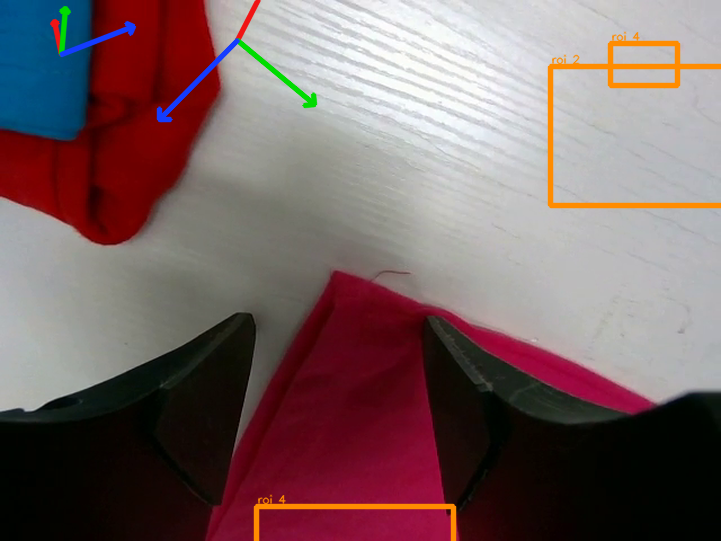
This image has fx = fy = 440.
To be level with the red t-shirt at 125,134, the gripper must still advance 2.4 cm.
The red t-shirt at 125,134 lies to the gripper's left.
